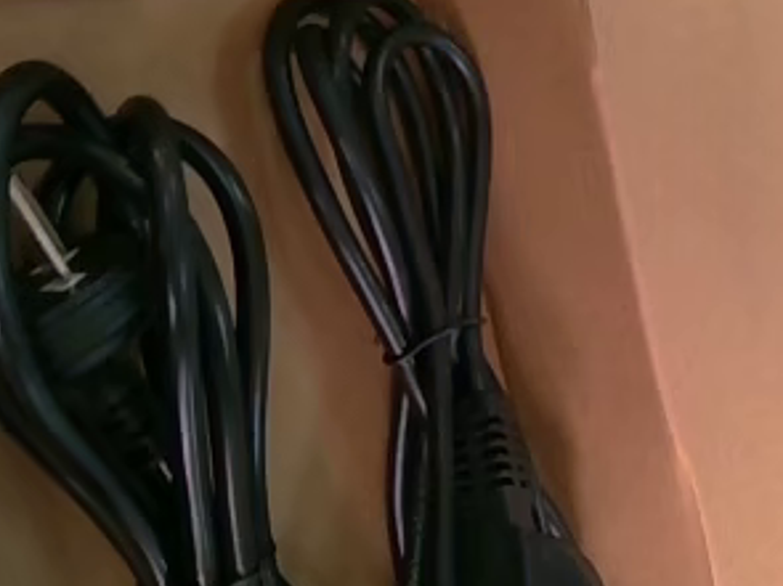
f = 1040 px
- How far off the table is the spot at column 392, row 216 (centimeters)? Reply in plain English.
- It's 2.7 cm up.
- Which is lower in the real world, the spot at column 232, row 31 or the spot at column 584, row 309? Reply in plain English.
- It's the spot at column 232, row 31.
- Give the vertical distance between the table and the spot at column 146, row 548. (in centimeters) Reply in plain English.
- Its height is 3.3 cm.
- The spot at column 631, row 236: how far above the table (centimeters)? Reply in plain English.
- It's 5.8 cm up.
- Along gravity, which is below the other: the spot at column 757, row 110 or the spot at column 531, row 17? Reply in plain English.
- It's the spot at column 531, row 17.
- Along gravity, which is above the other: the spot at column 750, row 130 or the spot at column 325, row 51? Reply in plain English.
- The spot at column 750, row 130 is higher.
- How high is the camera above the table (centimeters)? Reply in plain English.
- The camera is at 21.2 cm.
